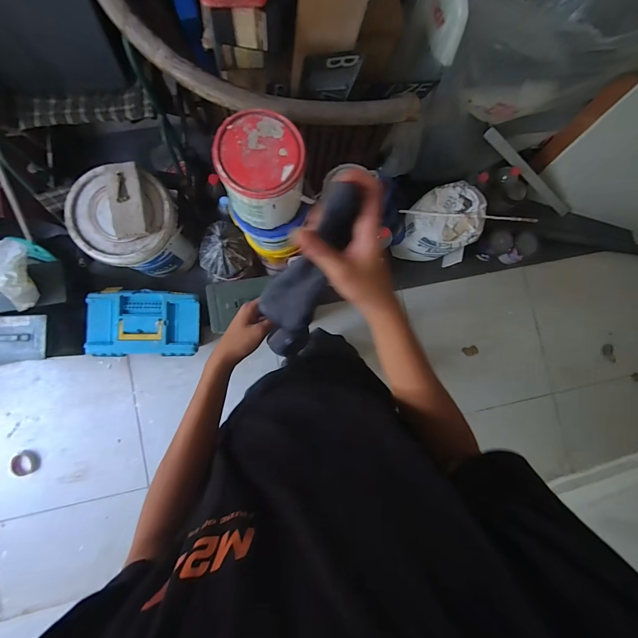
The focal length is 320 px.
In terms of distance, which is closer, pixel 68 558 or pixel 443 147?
pixel 443 147

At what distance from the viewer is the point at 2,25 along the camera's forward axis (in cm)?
78.7

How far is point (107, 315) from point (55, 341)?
8.23 inches

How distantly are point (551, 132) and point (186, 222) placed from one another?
4.556ft

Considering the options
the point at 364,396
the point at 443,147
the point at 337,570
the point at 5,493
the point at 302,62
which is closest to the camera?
the point at 337,570

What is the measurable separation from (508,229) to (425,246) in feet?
1.22

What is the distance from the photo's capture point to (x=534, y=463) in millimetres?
1489

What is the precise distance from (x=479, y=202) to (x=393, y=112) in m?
0.53

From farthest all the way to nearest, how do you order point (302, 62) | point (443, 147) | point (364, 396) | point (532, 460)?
1. point (532, 460)
2. point (443, 147)
3. point (302, 62)
4. point (364, 396)

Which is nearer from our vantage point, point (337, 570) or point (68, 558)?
point (337, 570)

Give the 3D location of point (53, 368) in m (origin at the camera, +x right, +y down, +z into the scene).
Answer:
(-1.066, 0.198, 1.299)

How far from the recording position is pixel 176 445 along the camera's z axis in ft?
1.33

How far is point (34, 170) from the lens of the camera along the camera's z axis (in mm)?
1060

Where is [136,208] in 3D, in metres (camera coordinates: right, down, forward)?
(-0.547, -0.331, 0.967)

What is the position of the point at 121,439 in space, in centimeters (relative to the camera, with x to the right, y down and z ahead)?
(-79.4, 48.5, 129.9)

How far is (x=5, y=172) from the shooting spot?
0.98 metres

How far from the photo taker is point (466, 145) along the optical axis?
1.09 m

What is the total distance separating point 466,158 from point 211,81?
0.88 meters

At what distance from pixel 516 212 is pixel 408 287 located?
1.902 feet

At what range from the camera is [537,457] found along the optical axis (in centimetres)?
146.9

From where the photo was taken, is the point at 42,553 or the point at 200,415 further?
the point at 42,553

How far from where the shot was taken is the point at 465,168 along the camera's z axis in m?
1.19

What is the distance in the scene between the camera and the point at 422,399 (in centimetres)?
36.2
